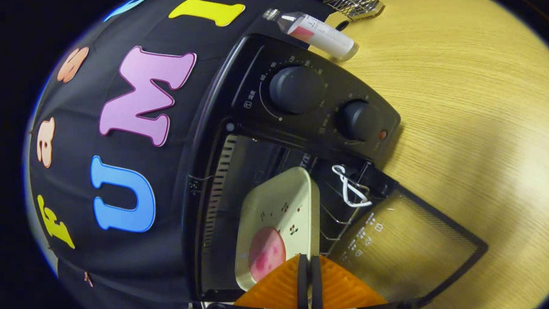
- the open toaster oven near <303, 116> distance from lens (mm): 134
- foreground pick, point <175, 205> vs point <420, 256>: point <420, 256>
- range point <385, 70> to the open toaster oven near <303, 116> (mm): 215
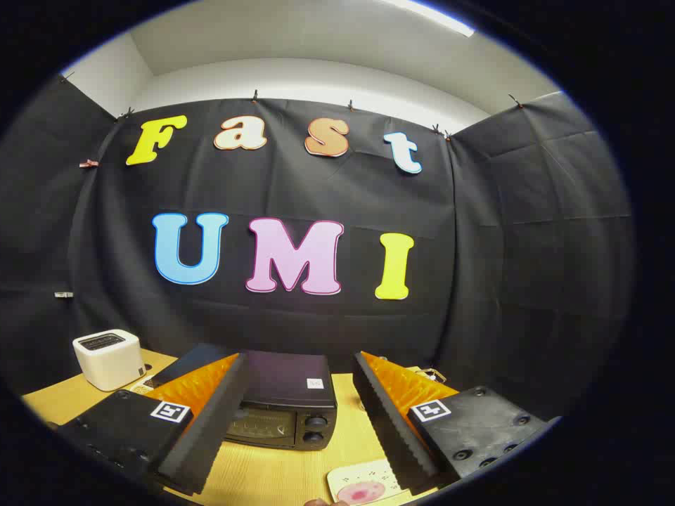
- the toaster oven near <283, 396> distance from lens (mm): 299
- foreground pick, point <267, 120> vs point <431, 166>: point <267, 120>
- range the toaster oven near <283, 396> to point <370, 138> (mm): 1212
